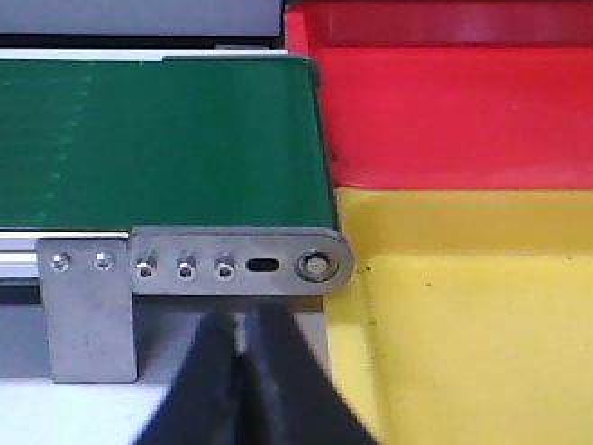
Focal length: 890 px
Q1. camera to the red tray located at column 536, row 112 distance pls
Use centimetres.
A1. 55cm

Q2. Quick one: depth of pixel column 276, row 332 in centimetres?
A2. 11cm

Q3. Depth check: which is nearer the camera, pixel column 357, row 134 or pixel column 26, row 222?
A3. pixel column 26, row 222

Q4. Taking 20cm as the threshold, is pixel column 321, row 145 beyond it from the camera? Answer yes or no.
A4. yes

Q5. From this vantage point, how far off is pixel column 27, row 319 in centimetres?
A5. 38cm

